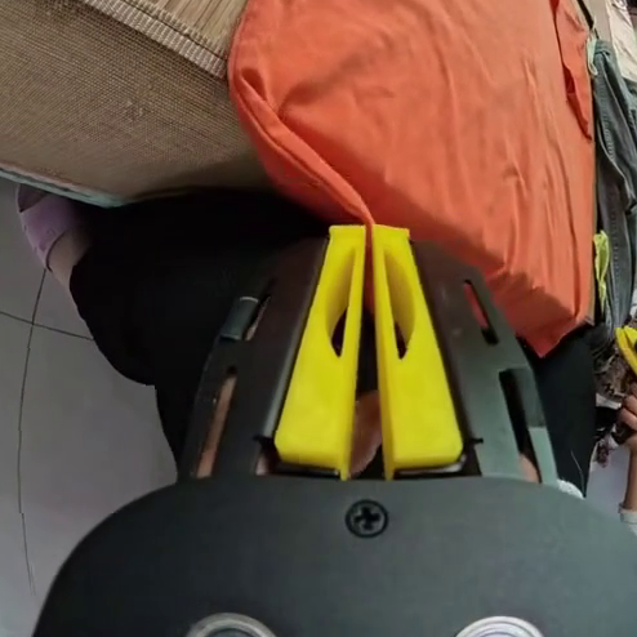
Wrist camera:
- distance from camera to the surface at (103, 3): 10 cm
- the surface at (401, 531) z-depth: 5 cm
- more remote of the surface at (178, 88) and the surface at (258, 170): the surface at (258, 170)
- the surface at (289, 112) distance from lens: 16 cm
